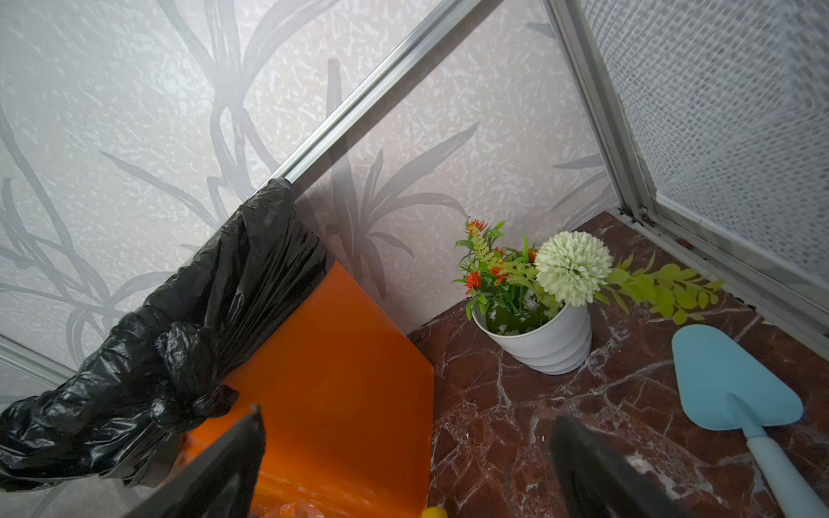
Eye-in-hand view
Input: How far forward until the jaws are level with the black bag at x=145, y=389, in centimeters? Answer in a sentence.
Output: Ignoring sideways offset, the black bag at x=145, y=389 is ahead of the fingertips along the gripper's pointing direction by 7.9 cm.
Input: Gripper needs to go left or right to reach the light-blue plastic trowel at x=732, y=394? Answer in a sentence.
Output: With the gripper as reference, the light-blue plastic trowel at x=732, y=394 sits to the right.
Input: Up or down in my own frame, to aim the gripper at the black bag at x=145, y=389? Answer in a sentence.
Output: For pointing at the black bag at x=145, y=389, the required vertical shift in the gripper frame is down.
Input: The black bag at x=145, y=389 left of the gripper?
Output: yep
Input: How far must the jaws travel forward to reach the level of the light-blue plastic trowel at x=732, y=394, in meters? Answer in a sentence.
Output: Depth-wise, along the approach, the light-blue plastic trowel at x=732, y=394 lies in front of the fingers by 0.120 m.
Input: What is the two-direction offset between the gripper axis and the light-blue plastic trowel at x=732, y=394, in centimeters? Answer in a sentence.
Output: The in-plane displacement from the gripper axis to the light-blue plastic trowel at x=732, y=394 amounts to 30.1 cm right and 13.2 cm down.
